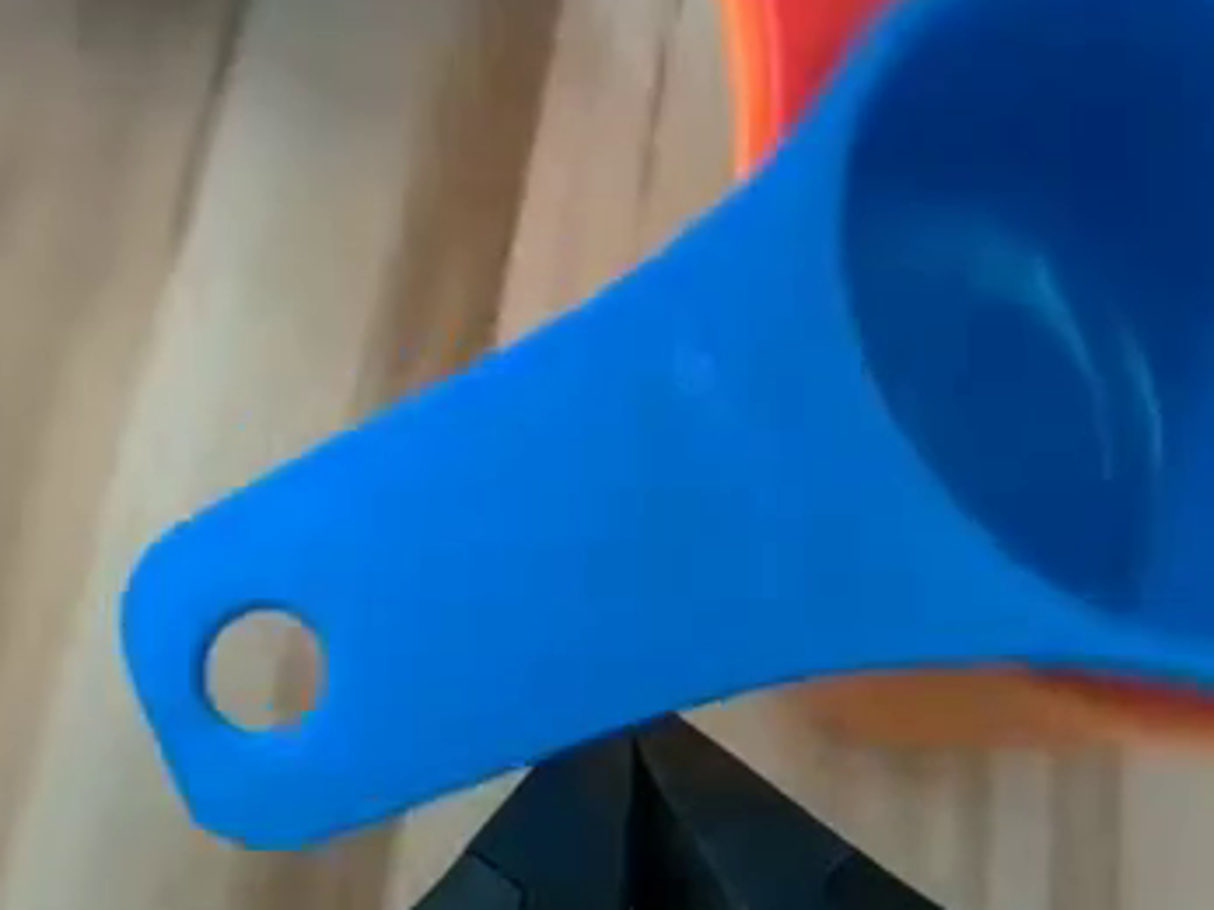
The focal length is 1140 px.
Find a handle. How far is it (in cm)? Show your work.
Position in the image: (582, 551)
Endpoints: (166, 749), (881, 411)
Size in the image = √((881 - 166)² + (749 - 411)²) = 791 px
Real size ≈ 6.0 cm
Depth = focal length × real size / size in the image = 1140 × 6.0 / 791 = 8.6 cm
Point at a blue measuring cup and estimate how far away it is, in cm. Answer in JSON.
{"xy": [1051, 397], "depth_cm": 13.5}
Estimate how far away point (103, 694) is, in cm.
13.6
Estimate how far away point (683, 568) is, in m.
0.083
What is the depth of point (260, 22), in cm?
16.3
